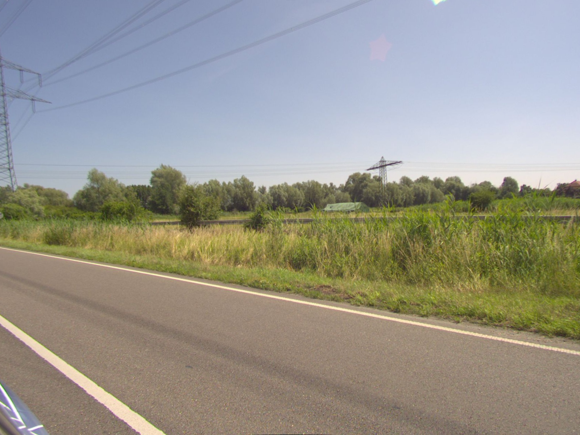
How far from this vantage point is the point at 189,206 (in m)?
27.8

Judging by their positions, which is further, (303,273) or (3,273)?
(3,273)

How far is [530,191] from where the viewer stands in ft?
25.4

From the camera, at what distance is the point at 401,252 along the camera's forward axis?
901 centimetres

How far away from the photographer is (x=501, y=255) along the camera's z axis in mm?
7691

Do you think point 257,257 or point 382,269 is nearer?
point 382,269

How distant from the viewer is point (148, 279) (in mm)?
9195

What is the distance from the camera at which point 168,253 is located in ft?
47.1

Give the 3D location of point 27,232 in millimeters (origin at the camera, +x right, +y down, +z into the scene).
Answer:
(-21433, 1201, 29729)

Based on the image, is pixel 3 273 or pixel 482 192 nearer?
pixel 3 273

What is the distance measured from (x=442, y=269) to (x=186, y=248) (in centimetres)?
956

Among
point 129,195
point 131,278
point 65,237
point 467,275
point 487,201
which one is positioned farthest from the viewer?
point 487,201

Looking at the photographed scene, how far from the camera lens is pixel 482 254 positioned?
763 cm

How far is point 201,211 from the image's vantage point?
2748 centimetres

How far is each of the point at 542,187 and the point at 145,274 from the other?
9.72m

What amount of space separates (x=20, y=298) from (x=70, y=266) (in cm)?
554

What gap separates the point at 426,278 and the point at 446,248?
1356mm

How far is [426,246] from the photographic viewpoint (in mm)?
8756

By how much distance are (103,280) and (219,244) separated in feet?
14.8

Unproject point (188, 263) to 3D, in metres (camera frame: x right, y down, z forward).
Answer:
(-3.01, 1.33, 10.75)

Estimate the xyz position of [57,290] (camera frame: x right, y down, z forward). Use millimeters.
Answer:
(-5089, 1555, 7953)

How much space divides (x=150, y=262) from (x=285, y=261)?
4.63 m

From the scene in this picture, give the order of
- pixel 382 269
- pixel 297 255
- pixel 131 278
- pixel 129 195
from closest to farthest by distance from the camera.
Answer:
pixel 382 269, pixel 131 278, pixel 297 255, pixel 129 195
